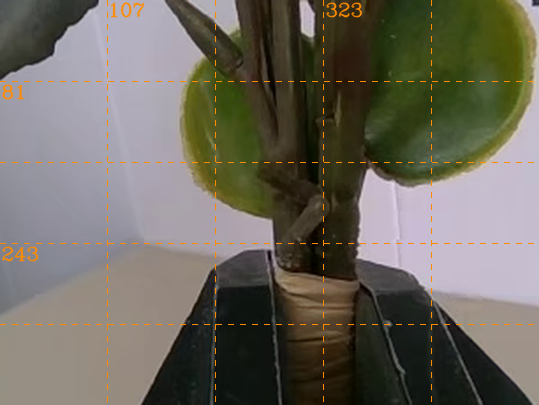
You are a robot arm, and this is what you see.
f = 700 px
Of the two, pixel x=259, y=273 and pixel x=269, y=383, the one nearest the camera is pixel x=269, y=383.
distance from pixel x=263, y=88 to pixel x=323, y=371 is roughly 3.6 cm
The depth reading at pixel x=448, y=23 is 8.5 cm.
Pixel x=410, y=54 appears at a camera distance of 8.6 cm.
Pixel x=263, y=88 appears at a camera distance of 8.8 cm.
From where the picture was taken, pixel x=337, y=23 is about 8.3 cm away.
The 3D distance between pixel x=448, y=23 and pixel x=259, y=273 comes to 3.9 cm.
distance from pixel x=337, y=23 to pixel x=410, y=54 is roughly 1.0 cm
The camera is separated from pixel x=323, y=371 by 8.5 cm.
